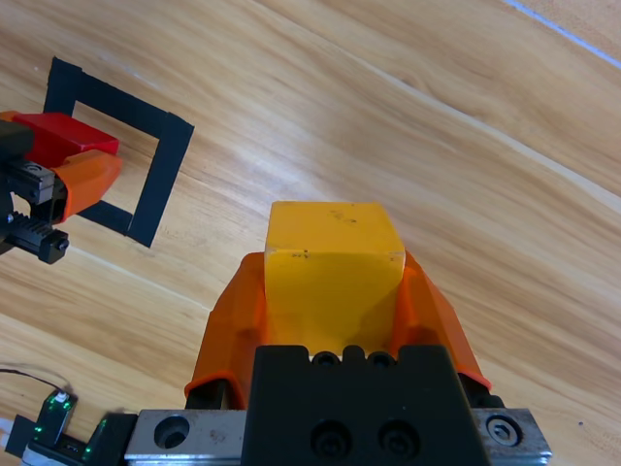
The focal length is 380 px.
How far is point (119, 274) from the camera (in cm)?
30.6
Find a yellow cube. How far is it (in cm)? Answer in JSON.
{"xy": [335, 254], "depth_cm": 11.5}
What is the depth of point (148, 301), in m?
0.314
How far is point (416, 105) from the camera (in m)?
0.250
